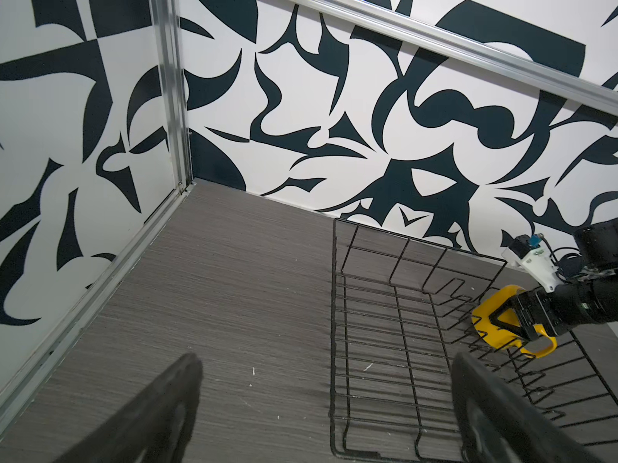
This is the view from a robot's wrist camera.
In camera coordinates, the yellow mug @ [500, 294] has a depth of 47.1 centimetres.
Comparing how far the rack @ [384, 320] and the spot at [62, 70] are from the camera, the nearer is the spot at [62, 70].
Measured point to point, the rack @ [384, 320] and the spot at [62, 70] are 60.4 centimetres apart.
